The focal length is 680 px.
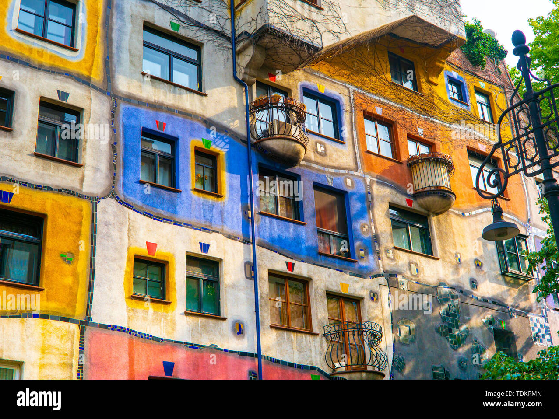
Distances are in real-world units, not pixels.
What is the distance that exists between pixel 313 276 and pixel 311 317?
0.97 metres

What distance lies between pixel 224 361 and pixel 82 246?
3564 mm

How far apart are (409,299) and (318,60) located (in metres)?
6.93

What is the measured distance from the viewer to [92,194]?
42.6 ft

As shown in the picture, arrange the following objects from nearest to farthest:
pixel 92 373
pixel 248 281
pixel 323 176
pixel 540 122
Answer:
1. pixel 540 122
2. pixel 92 373
3. pixel 248 281
4. pixel 323 176

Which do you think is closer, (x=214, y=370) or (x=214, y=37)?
(x=214, y=370)

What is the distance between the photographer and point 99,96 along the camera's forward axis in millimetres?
13929

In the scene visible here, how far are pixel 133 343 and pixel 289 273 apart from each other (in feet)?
13.9

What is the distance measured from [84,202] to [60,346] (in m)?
2.80

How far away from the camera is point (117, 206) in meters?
13.2

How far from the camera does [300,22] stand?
17.0 metres

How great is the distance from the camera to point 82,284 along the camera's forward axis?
12.1 metres

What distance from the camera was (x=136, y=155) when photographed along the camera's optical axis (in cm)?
1401

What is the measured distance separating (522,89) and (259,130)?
13970 mm

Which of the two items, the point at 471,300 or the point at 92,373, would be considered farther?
the point at 471,300

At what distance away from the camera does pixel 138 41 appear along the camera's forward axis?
49.7ft

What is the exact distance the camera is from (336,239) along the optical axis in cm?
1680

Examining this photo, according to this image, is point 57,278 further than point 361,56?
No

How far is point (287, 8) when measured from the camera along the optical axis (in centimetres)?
1678

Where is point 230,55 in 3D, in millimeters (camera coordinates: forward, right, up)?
(16859, -1211, 3834)

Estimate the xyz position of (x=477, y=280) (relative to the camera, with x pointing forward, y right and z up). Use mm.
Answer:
(19346, 5658, -2021)

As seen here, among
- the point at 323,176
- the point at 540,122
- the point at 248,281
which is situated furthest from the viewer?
the point at 323,176

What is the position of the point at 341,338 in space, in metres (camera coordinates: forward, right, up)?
(15.53, 1.43, -2.96)
